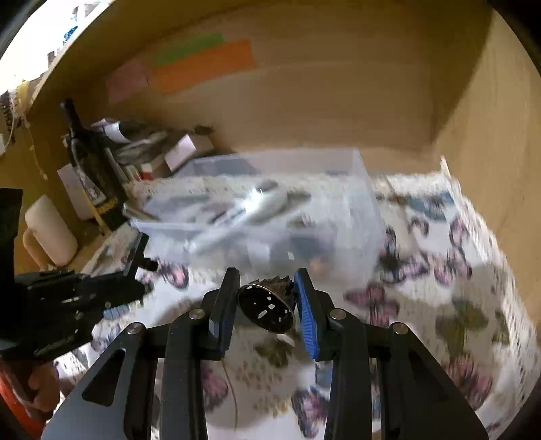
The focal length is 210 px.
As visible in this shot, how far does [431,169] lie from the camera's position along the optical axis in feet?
0.93

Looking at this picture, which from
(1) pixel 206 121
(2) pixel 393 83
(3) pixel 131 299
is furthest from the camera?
(1) pixel 206 121

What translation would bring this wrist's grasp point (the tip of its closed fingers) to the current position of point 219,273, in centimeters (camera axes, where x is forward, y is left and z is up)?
(9.4, 5.2, -1.7)

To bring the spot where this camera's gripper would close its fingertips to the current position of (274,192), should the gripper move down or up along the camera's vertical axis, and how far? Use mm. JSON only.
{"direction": "up", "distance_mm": 79}

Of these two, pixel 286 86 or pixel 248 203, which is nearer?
pixel 248 203

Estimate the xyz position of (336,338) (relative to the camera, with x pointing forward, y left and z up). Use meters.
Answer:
(0.068, -0.027, -0.043)

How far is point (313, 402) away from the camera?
11.0 centimetres

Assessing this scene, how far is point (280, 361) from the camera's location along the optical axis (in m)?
0.14

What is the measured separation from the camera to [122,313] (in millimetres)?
192

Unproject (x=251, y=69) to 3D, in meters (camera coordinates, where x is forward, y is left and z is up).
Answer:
(0.284, 0.023, 0.264)

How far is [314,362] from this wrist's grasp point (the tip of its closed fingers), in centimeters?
8.1

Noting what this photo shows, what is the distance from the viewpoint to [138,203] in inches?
14.62

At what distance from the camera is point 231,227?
17.1cm

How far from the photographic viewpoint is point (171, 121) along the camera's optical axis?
1.226 feet

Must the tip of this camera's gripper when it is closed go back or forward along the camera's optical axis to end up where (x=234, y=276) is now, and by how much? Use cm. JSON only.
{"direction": "back", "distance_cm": 2.1}

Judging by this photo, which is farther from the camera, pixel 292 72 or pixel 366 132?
pixel 366 132

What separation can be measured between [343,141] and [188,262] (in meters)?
0.32

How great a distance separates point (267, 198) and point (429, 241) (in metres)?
0.22

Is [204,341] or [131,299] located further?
[131,299]

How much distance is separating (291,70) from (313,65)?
0.121 ft

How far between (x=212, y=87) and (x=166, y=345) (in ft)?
1.30

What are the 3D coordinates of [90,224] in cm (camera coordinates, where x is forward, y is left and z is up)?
(39.3, 44.1, 0.2)

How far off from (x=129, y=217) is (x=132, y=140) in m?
0.22

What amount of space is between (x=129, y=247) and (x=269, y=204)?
9.18 inches

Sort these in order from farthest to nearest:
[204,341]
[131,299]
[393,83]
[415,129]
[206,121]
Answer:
[206,121], [415,129], [393,83], [131,299], [204,341]

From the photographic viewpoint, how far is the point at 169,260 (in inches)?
9.77

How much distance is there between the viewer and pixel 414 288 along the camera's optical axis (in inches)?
6.38
